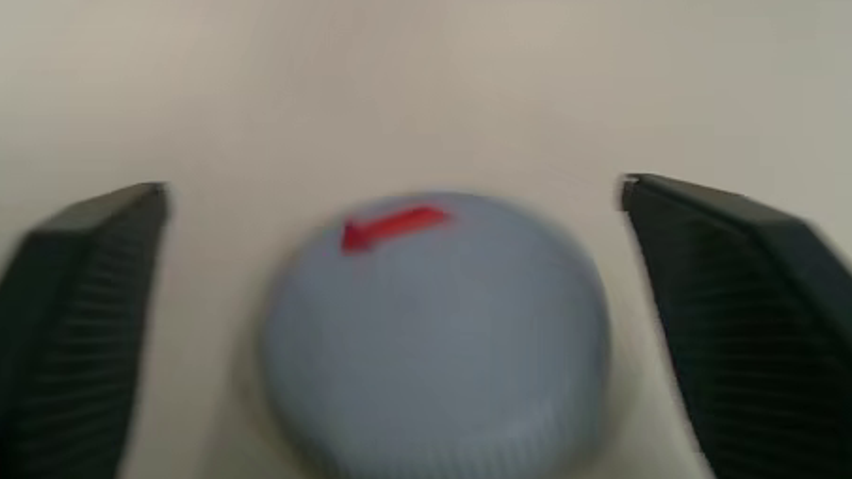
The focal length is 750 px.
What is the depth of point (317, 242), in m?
0.107
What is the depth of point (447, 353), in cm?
9.0
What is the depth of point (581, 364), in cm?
9.1
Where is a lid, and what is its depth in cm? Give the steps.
Position in the image: (438, 342)
Opposite edges: (259, 347), (609, 347)
Size in the image = 609 - 259 = 350 px
True size ≈ 4.5 cm
Distance = focal length · true size / size in the image = 750 · 4.5 / 350 = 9.6 cm
